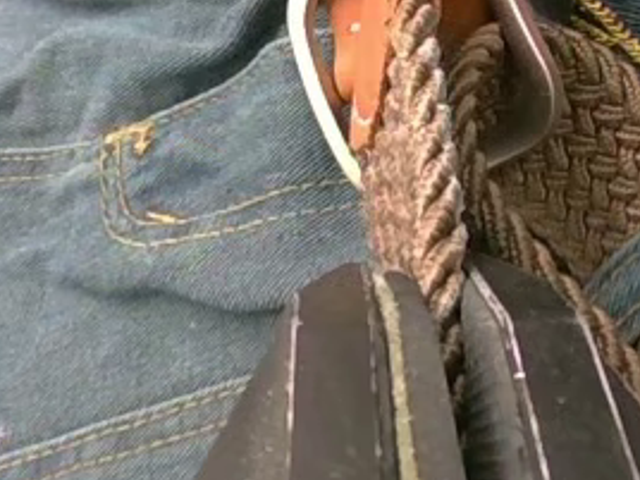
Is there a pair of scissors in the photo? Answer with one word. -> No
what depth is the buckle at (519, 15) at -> Depth: 10.4 cm.
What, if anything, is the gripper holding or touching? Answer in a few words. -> A brown braided belt
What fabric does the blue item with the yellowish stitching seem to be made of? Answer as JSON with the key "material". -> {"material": "denim"}
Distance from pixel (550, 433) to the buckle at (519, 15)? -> Around 5.6 cm, point to point.
